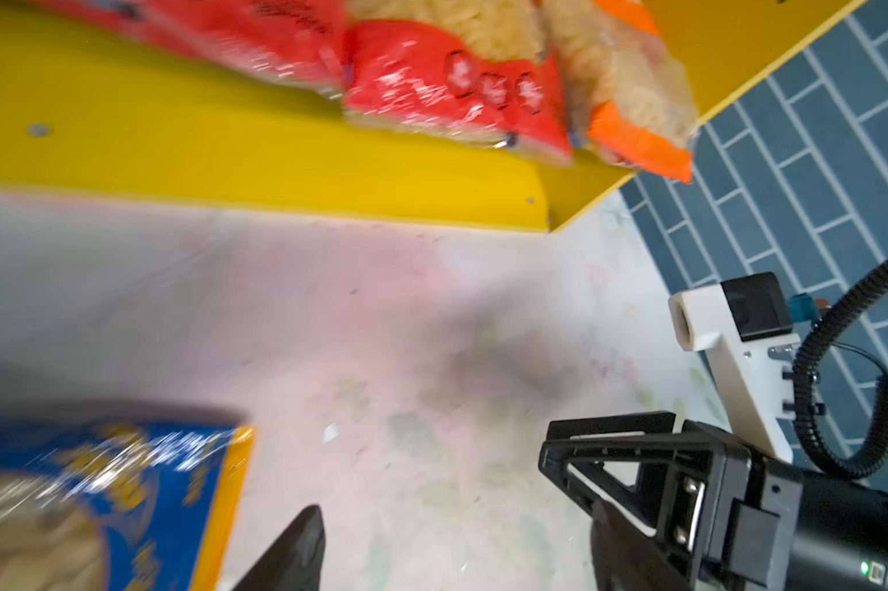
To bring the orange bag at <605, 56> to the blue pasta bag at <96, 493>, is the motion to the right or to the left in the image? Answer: left
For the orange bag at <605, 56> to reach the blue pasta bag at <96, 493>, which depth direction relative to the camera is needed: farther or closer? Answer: closer
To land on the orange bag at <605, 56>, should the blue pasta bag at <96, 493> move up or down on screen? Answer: up
